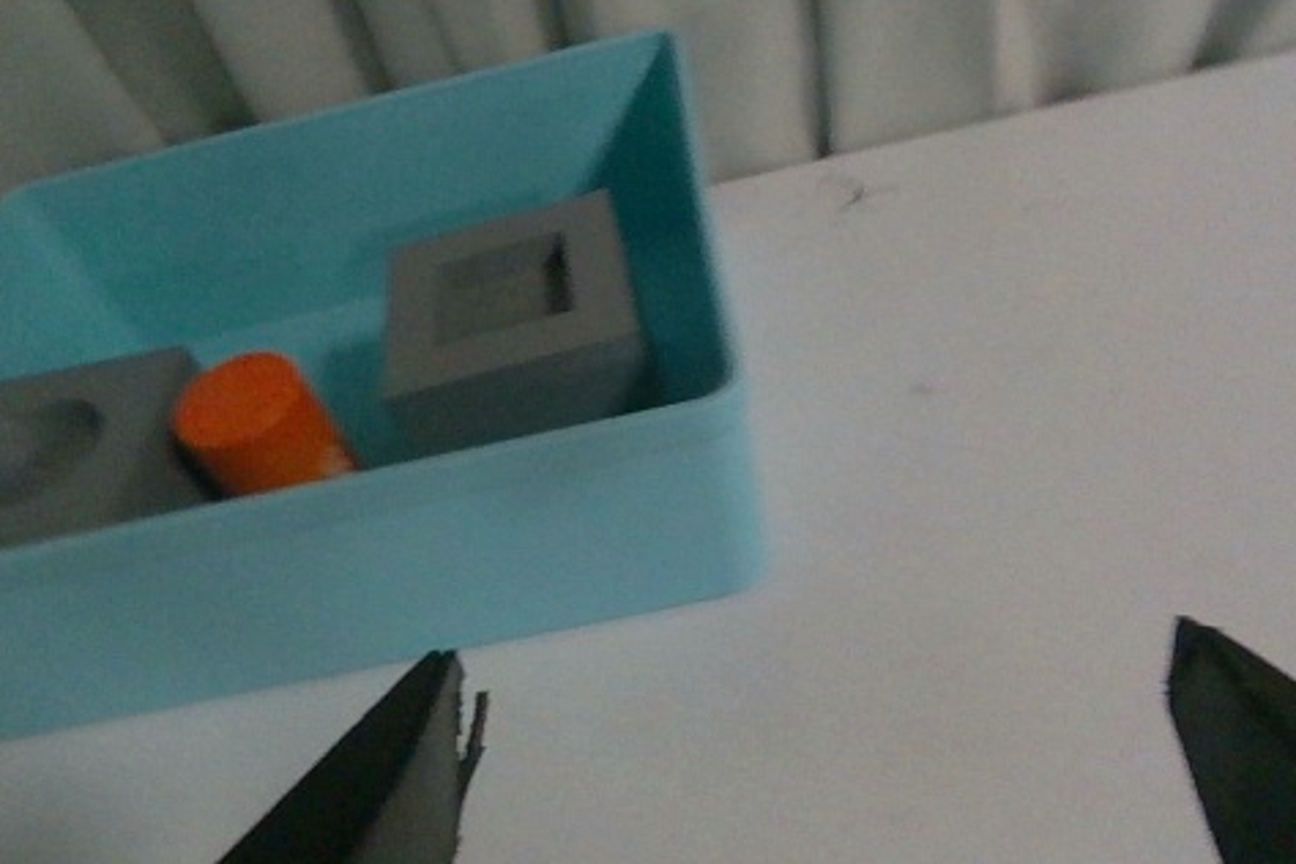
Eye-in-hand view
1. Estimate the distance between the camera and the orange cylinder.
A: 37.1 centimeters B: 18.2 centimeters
A: 37.1 centimeters
